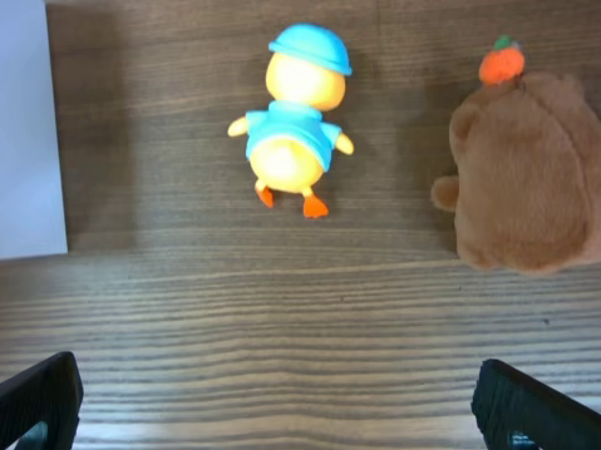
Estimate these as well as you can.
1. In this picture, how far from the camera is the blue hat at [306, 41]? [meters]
About 0.241 m
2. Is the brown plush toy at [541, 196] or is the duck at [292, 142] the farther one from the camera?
The duck
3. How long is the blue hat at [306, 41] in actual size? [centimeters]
About 4.3 cm
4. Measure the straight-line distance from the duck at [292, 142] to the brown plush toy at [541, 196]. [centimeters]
About 13.0 cm
